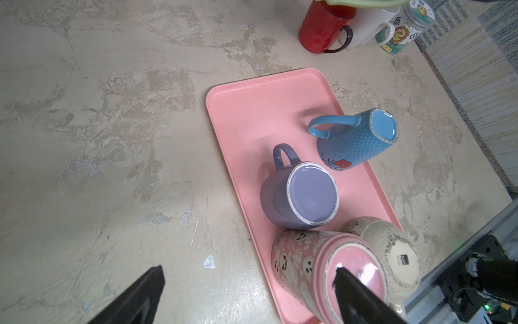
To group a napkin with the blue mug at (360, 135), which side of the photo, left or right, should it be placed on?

right

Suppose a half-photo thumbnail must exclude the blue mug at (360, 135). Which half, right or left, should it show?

left

